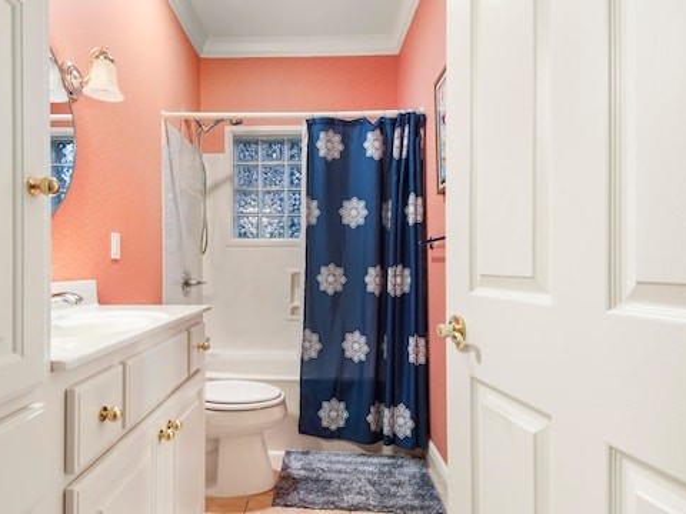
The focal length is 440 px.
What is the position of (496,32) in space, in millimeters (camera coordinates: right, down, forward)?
(297, -440, 887)

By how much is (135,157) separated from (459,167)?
5.01 ft

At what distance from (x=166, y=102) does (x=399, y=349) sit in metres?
1.87

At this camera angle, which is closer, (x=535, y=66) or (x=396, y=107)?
(x=535, y=66)

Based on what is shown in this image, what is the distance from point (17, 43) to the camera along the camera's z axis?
1.76ft

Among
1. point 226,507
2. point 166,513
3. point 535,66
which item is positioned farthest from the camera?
point 226,507

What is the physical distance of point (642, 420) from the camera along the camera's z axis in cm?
57

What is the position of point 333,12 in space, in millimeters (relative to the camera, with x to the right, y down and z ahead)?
(-67, -1548, 2776)

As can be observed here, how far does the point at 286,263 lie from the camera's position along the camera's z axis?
3.23m

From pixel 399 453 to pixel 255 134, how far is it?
2.34 metres

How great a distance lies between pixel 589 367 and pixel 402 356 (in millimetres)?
1820

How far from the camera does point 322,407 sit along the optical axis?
2.45 metres

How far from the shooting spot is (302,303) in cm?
248

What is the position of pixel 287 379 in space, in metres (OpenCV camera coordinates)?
(-0.32, 0.70, 2.50)

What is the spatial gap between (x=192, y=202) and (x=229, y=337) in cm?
104

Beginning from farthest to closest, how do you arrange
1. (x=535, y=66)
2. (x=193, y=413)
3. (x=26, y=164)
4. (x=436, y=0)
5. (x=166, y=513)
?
(x=436, y=0) > (x=193, y=413) > (x=166, y=513) > (x=535, y=66) > (x=26, y=164)

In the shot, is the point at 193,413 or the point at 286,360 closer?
the point at 193,413

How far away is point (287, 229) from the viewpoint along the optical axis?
330cm

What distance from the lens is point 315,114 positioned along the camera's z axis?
251 centimetres

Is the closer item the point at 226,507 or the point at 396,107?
the point at 226,507

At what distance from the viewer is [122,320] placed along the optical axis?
4.20 ft

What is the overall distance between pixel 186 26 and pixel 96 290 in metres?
1.93

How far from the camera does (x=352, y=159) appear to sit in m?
2.54
